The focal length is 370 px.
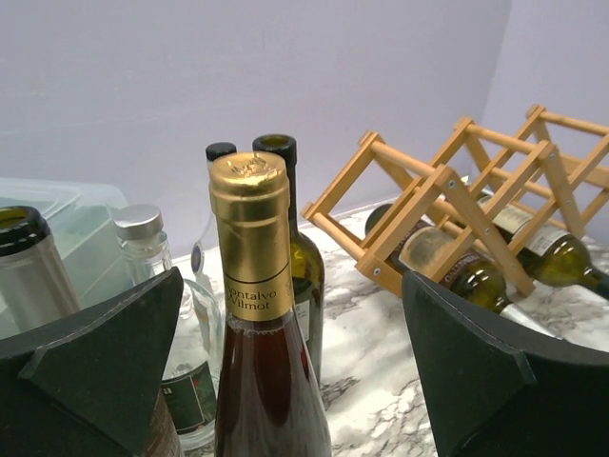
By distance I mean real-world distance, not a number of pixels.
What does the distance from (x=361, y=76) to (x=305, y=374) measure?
0.578 metres

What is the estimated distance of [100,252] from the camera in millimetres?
352

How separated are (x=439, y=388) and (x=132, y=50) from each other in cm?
52.2

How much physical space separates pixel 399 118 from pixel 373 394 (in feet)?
1.723

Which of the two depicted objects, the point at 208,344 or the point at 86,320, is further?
the point at 208,344

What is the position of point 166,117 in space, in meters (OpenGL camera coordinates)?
(-0.200, 0.163, -0.525)

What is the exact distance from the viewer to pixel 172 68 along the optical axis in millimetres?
499

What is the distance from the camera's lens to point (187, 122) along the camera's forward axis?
1.779ft

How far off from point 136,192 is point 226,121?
17.3 cm

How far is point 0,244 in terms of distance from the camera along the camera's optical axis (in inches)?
6.09

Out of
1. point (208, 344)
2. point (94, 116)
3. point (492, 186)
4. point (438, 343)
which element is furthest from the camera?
point (492, 186)

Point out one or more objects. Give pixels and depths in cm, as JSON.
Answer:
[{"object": "light wooden wine rack", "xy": [447, 186], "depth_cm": 33.7}, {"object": "wine bottle", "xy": [255, 314], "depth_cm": 15.5}]

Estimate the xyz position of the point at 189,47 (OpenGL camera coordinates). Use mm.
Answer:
(-158, 250, -497)

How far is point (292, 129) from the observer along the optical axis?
0.630 meters

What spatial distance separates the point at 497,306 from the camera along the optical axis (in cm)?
40.5

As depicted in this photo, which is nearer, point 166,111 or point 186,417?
point 186,417

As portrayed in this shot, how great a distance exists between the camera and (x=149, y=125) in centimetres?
52.0

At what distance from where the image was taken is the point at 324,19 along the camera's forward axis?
0.565 meters
